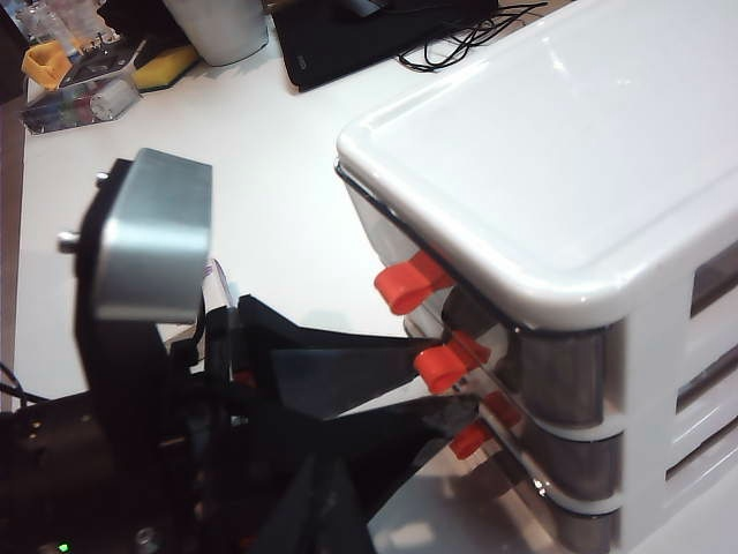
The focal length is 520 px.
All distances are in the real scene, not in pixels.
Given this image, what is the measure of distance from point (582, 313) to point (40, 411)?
17.0 cm

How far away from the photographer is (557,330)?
122 mm

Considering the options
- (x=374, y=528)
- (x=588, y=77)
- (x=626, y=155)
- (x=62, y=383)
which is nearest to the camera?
(x=626, y=155)

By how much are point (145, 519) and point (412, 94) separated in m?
0.17

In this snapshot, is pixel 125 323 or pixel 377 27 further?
pixel 377 27

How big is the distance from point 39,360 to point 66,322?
4.0 centimetres

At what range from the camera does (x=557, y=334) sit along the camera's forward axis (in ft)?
0.40

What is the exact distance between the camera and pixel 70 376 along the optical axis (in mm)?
399

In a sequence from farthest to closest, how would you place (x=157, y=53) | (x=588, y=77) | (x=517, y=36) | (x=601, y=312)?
(x=157, y=53) → (x=517, y=36) → (x=588, y=77) → (x=601, y=312)

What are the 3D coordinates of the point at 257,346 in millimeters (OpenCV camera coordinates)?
(-46, 28, 204)

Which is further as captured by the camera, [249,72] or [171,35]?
[171,35]

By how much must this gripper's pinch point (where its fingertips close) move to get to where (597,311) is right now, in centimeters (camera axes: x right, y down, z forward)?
(5.8, -2.9, 2.0)

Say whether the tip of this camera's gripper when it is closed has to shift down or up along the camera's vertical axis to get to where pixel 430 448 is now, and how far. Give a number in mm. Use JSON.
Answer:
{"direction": "down", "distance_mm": 25}

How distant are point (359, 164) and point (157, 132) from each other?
637 millimetres

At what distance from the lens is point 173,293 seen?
12.5 cm

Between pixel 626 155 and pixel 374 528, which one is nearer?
pixel 626 155

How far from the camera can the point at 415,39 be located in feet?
2.15

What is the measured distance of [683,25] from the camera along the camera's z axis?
0.19 m

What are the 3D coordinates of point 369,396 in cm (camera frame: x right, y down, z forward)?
(-0.3, 5.1, 22.2)

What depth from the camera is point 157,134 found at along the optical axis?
2.371ft

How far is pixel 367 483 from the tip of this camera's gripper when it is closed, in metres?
0.09

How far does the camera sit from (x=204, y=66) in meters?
0.89

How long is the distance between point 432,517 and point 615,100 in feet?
0.63

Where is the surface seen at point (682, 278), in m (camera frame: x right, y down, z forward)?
(0.072, 0.001, 0.124)

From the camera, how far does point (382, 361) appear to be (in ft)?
0.70

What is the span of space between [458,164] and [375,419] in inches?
3.50

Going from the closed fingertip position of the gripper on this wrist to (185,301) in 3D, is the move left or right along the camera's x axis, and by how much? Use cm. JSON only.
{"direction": "left", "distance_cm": 3.7}
